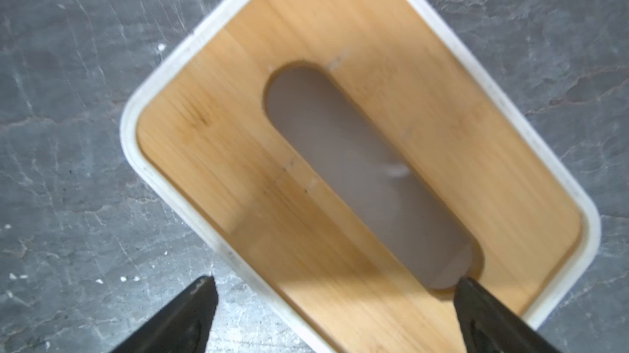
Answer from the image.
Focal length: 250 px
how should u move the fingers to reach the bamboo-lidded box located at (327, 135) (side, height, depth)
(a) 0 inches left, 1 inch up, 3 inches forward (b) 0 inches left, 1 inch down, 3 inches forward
a
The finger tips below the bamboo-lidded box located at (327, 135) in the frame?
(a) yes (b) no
a
